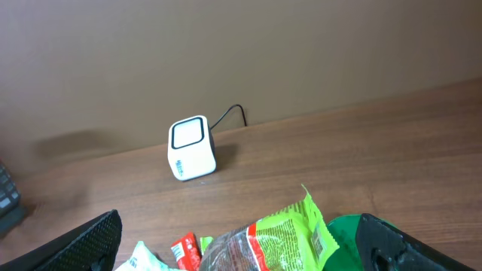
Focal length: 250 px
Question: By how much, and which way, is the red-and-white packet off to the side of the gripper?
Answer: left: 2.9 inches

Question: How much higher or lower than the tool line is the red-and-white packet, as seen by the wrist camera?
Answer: down: 8.1 inches

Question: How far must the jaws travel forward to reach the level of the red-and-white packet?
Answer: 6.4 inches

